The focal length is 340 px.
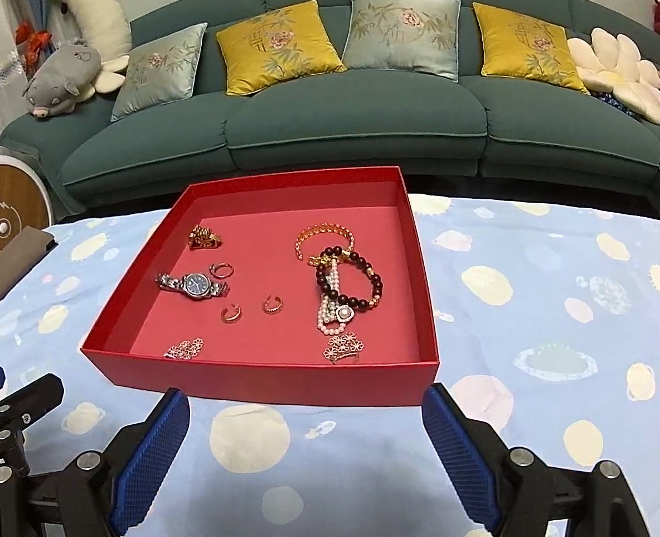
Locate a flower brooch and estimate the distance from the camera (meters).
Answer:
(186, 349), 0.249 meters

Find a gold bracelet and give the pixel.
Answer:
(324, 240)

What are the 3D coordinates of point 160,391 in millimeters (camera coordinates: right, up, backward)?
(-124, -89, -219)

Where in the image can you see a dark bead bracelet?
(349, 282)

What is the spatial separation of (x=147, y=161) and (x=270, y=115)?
1.315 feet

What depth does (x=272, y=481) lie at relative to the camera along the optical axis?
170 millimetres

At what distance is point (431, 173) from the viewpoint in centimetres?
92.1

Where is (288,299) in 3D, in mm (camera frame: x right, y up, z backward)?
(-34, -26, -283)

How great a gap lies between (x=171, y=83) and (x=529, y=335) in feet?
4.46

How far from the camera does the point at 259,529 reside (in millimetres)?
147

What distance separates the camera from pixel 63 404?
0.21m

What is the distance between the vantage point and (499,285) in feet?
0.90

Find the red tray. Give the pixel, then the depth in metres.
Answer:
(258,384), 0.193 metres

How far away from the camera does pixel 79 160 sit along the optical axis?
3.073ft

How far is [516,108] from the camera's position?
761 millimetres

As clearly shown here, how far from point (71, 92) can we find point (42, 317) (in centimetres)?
113.3

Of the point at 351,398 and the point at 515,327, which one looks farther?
the point at 515,327

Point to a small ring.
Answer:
[221, 269]

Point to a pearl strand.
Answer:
(332, 317)

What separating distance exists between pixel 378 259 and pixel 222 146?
0.74 m

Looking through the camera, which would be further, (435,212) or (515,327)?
(435,212)

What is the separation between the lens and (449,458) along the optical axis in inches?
3.44

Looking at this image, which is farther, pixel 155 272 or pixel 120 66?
pixel 120 66
